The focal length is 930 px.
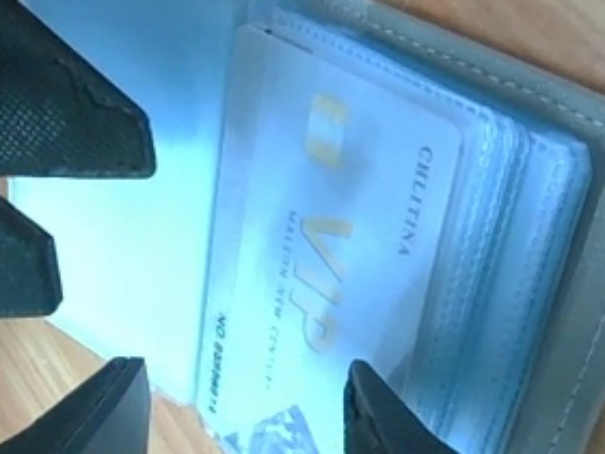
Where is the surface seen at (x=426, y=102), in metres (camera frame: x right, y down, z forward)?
(0.018, -0.018, 0.137)

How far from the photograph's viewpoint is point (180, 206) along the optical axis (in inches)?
7.57

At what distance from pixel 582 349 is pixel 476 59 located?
4.5 centimetres

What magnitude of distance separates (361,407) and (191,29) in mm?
89

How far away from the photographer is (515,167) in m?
0.128

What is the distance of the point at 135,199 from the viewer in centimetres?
20.4

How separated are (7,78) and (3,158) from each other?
0.016 m

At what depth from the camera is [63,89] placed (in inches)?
6.58

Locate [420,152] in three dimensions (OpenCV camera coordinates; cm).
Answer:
(1.7, -1.1, 13.9)

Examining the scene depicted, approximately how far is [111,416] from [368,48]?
6.9 centimetres

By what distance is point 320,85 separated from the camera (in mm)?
153

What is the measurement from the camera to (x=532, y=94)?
132 millimetres

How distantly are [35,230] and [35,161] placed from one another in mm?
46

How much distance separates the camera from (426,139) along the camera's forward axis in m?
0.138

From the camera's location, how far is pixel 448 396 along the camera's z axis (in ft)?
0.475

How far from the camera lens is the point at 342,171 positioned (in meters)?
0.152

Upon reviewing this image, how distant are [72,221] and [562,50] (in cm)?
13.4

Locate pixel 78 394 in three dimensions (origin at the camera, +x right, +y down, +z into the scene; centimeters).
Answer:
(-3.0, 2.3, 12.4)
